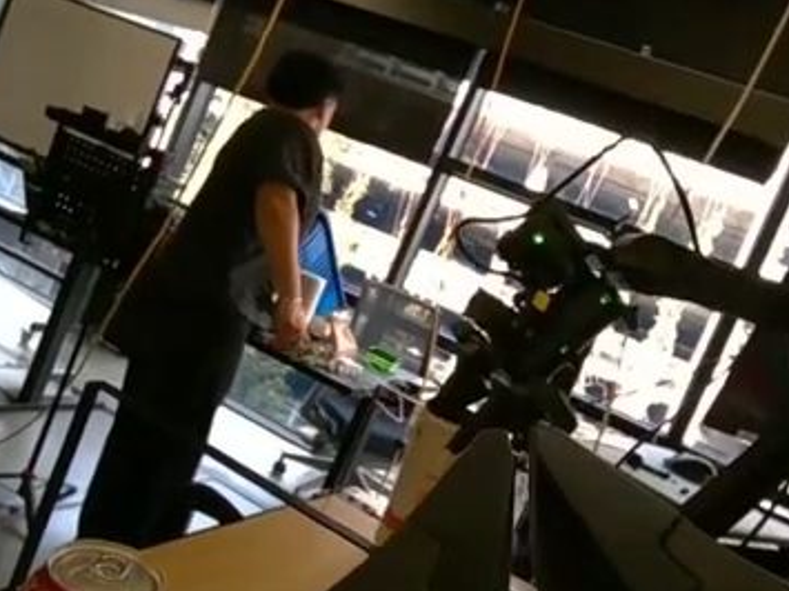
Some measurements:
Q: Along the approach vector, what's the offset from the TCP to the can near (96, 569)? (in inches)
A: about 7.2 in
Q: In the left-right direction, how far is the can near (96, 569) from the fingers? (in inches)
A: left 6.9 in
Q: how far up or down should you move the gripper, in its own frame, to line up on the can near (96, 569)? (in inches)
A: down 6.5 in
